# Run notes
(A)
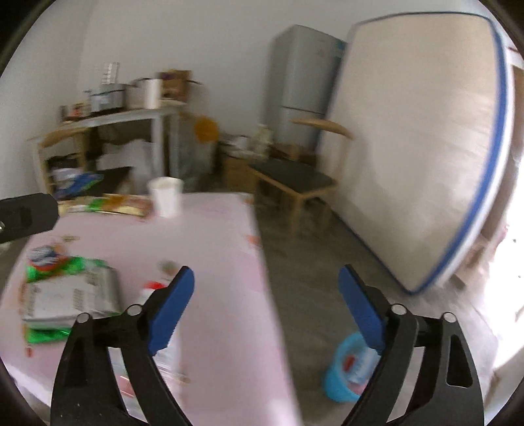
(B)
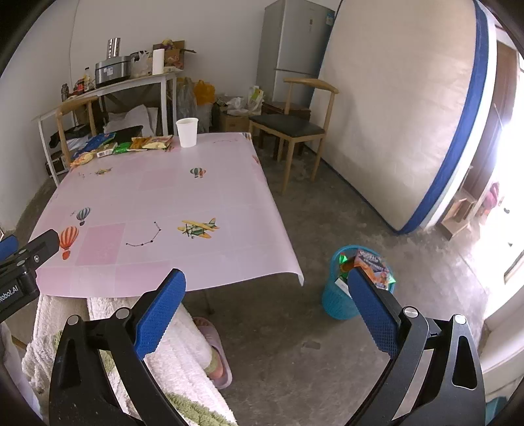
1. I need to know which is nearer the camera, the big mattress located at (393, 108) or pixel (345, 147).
The big mattress located at (393, 108)
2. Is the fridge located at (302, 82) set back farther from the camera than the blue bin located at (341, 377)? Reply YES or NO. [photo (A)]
YES
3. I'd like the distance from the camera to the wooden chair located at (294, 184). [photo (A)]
94.7 cm
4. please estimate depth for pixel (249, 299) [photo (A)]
30.9 cm
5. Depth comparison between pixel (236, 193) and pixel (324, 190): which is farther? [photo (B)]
Pixel (324, 190)
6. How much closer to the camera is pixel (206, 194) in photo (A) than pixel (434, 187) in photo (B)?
21.9 cm
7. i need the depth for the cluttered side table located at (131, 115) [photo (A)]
80.2 cm
